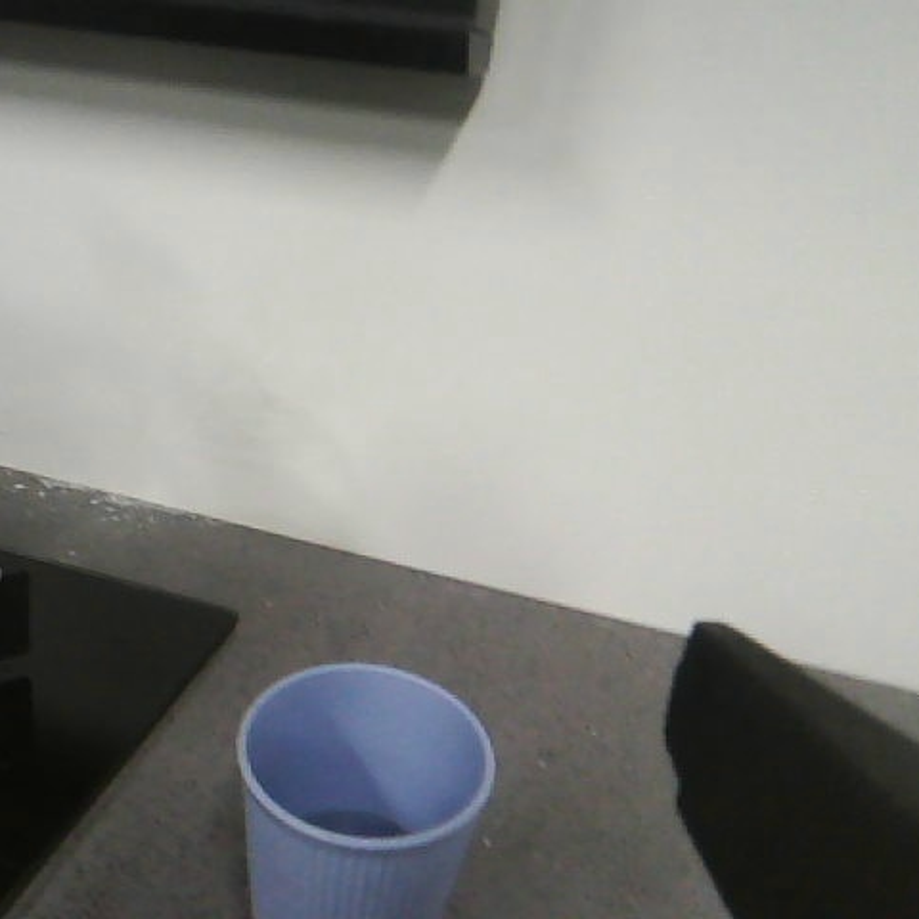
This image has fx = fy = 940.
Aligning with the cup at [366, 764]. Lateral correction? Vertical correction? Report lengths in centimetres. Format: JSON Positive means right and down. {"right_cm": 1.0, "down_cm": 17.0}
Tell me the along-axis distance from the gripper's tips to the cup at [366, 764]. Report lengths in centimetres. Format: JSON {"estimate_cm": 19.3}
